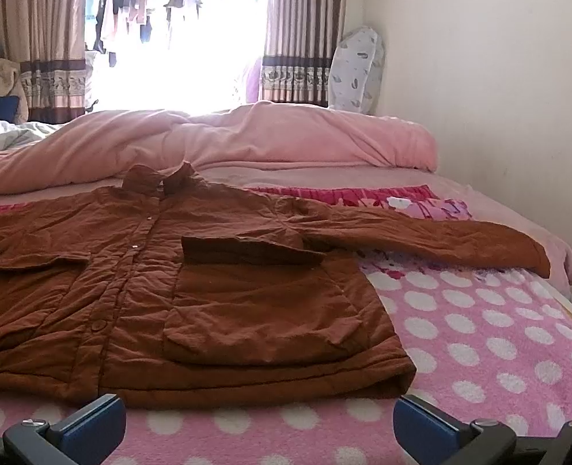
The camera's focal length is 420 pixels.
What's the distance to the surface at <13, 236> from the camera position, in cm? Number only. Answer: 54.1
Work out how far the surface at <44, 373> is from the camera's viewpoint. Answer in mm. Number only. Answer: 294
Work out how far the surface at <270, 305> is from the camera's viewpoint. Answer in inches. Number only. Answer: 16.2
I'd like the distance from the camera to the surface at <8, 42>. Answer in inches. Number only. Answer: 87.7
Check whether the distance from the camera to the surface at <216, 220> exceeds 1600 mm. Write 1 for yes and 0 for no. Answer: 0
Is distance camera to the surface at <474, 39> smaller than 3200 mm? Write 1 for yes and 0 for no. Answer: 1
